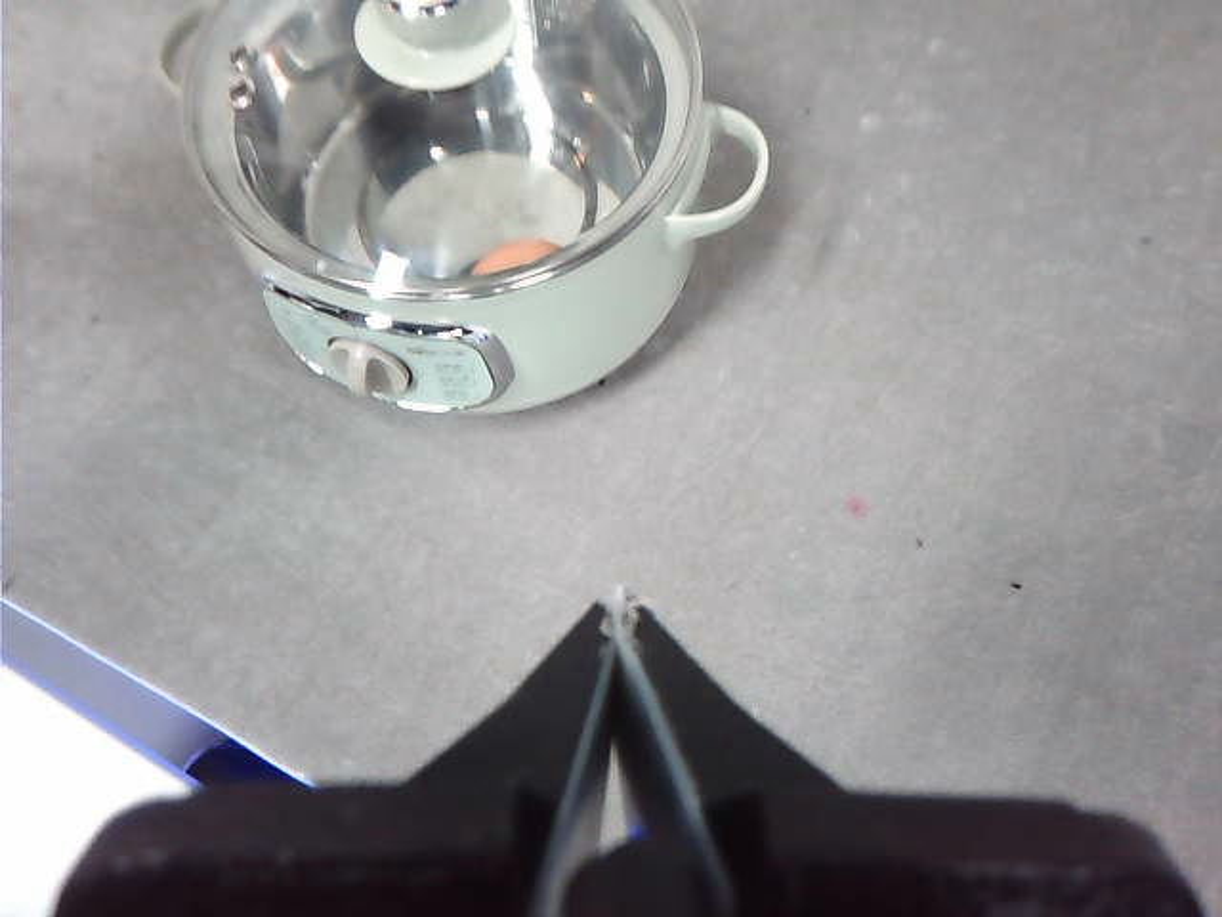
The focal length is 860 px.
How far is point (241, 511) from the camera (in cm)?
46.6
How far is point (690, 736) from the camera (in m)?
0.089
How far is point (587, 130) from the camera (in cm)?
48.6
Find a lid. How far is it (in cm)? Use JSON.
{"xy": [405, 148], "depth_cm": 50.4}
